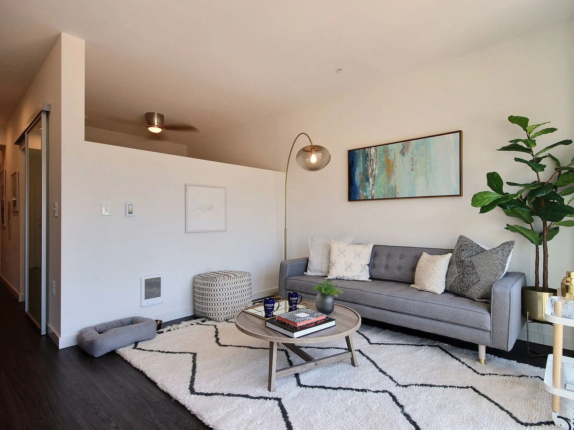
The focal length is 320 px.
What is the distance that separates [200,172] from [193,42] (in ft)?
4.73

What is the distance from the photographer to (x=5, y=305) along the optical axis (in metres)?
4.21

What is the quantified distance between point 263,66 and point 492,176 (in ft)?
8.28

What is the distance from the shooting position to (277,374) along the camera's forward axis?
2073 mm

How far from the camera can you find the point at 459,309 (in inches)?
96.7

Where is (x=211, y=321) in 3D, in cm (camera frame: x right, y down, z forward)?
(-82, 116, 350)

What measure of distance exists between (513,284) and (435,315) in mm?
615

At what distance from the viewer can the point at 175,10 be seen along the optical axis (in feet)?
8.43

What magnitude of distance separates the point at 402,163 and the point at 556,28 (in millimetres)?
1725

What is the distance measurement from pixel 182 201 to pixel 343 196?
2.06 meters

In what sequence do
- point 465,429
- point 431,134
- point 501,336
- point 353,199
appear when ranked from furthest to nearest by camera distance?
1. point 353,199
2. point 431,134
3. point 501,336
4. point 465,429

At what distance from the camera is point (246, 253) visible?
4458mm

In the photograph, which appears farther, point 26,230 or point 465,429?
point 26,230

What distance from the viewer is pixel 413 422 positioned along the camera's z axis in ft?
5.53

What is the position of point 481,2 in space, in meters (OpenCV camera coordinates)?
(1.49, -1.64, 2.41)

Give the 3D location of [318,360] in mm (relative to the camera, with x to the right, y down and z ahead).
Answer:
(229, 1032, 2258)

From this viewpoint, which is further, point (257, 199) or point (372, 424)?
point (257, 199)

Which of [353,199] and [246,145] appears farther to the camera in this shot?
[246,145]

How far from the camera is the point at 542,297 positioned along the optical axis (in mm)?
2399

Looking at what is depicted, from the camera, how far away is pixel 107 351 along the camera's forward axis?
2.66m

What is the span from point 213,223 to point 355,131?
7.18ft

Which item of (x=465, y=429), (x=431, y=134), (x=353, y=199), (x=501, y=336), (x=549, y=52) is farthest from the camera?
(x=353, y=199)

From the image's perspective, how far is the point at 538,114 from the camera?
110 inches
